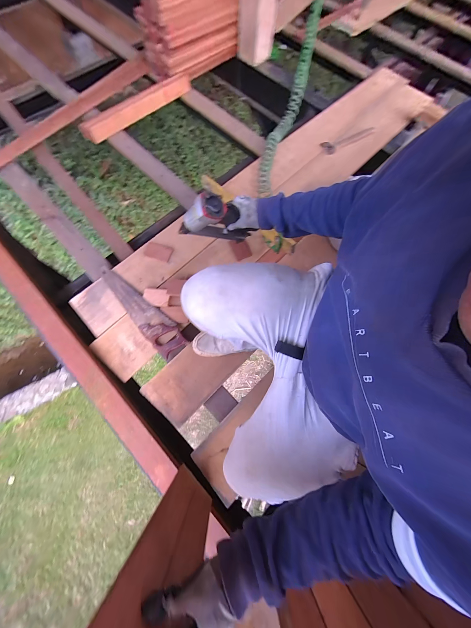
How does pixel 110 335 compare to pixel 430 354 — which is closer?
pixel 430 354

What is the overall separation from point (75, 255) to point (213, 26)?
1.626m

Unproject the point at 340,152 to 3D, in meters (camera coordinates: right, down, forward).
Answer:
(0.574, -0.889, 1.181)

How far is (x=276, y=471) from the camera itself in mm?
444

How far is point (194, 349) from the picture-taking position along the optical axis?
2.432 feet

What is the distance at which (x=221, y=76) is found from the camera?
1.558 meters

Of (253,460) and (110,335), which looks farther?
(110,335)

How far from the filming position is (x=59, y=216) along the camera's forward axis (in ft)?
3.330

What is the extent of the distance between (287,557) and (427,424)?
0.281 metres

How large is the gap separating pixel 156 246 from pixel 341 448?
897 mm

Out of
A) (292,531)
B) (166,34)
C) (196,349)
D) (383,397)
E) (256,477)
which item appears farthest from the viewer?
(166,34)

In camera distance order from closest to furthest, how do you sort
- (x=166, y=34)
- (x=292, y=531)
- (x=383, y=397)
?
1. (x=383, y=397)
2. (x=292, y=531)
3. (x=166, y=34)

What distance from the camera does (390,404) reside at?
0.224 meters

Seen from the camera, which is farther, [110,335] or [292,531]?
[110,335]

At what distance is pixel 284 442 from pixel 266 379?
31.7 cm

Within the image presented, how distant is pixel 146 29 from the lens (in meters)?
1.151

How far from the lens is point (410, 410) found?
0.682 feet

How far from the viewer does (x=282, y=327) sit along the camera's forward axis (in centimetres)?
41.0

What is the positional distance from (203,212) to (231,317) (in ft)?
0.792

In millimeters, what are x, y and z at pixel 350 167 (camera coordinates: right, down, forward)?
(646, -824, 1205)

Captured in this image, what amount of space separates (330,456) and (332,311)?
313 millimetres

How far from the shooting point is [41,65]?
4.254 feet

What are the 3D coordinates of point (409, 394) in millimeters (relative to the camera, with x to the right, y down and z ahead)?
(167, 77, 206)
